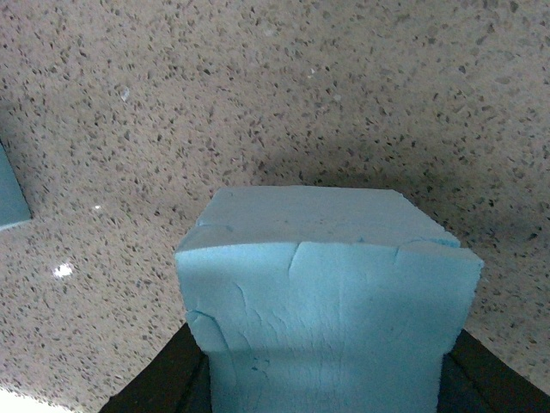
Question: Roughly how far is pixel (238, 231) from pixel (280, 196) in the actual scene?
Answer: approx. 0.025 meters

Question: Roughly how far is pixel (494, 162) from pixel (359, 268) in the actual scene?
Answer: approx. 0.090 meters

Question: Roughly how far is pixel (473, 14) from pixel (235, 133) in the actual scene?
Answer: approx. 0.093 meters

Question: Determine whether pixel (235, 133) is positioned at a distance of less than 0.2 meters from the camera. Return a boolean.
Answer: true

